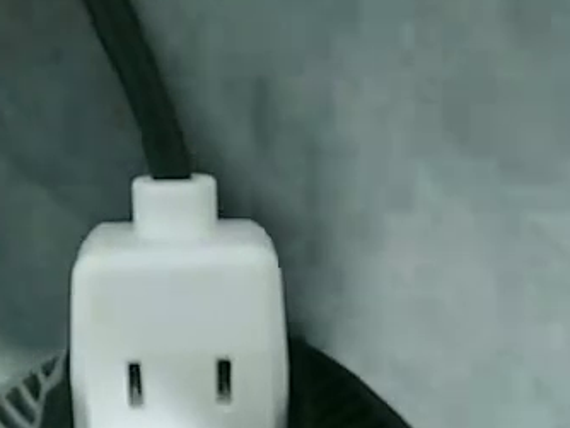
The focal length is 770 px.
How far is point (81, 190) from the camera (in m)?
0.13
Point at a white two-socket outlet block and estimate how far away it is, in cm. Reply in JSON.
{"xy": [180, 329], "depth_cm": 11.0}
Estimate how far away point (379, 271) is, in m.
0.13
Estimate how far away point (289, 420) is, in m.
0.12
